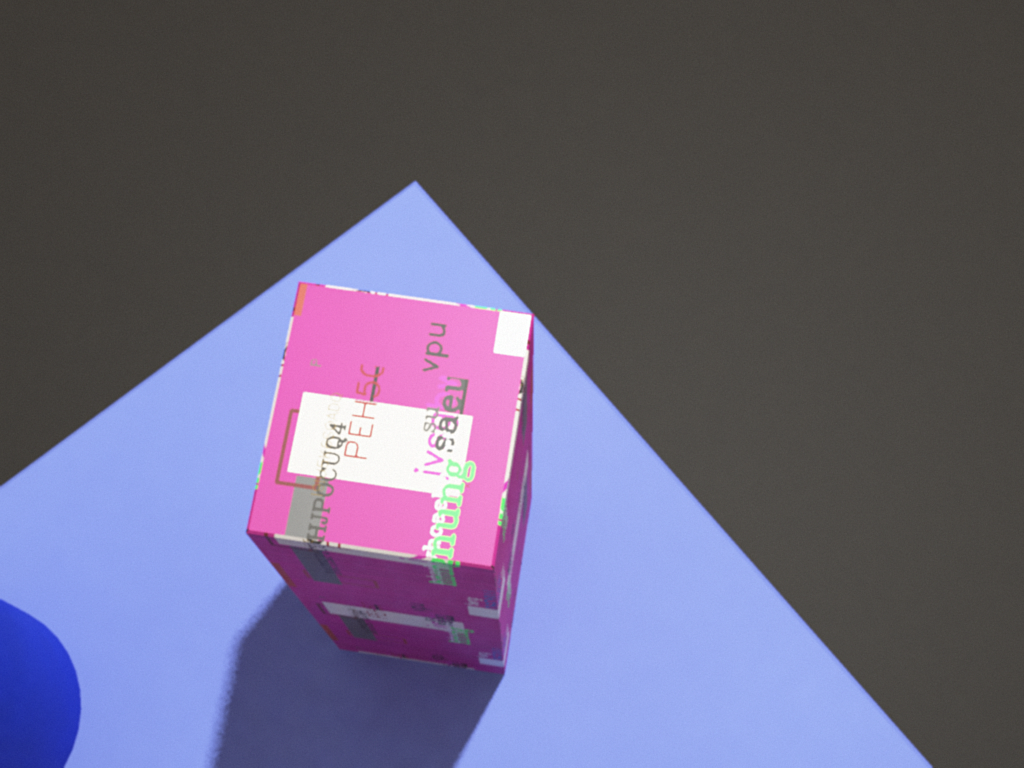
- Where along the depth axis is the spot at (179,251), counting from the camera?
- 1451 millimeters
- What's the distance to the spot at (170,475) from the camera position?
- 642 millimeters
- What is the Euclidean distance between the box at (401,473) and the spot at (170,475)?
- 254 millimeters
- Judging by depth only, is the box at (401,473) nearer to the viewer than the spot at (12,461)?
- Yes
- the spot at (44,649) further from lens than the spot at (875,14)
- No
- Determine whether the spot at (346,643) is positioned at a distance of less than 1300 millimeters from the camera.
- Yes
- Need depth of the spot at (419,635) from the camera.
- 546 millimeters
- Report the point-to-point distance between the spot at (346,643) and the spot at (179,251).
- 918 millimeters
